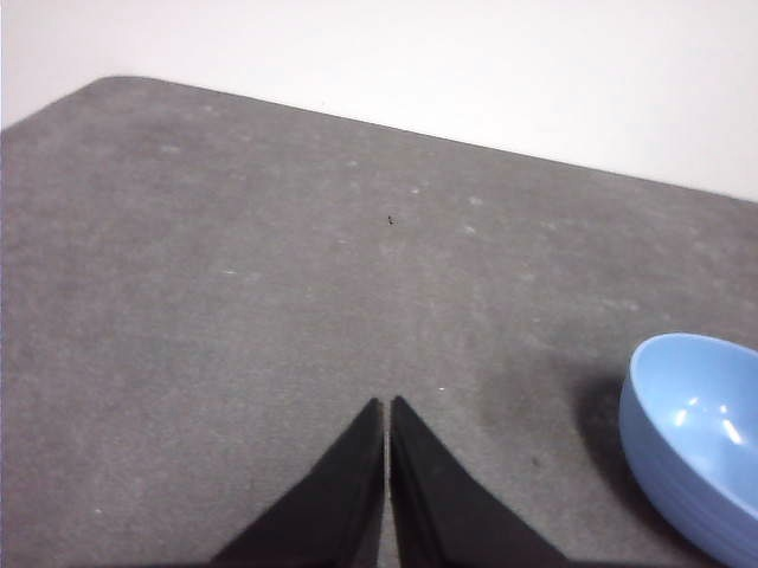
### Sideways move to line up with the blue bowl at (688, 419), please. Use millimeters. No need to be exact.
right 171 mm

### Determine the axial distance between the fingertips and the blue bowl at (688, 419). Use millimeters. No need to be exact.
158 mm

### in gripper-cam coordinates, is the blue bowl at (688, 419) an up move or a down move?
down

